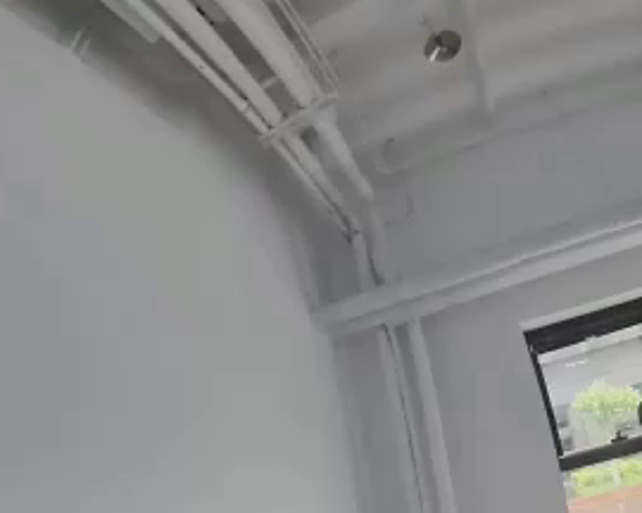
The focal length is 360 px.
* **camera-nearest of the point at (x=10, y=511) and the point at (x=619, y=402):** point at (x=10, y=511)
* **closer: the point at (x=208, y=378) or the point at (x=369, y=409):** point at (x=208, y=378)
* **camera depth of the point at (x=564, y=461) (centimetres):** 164
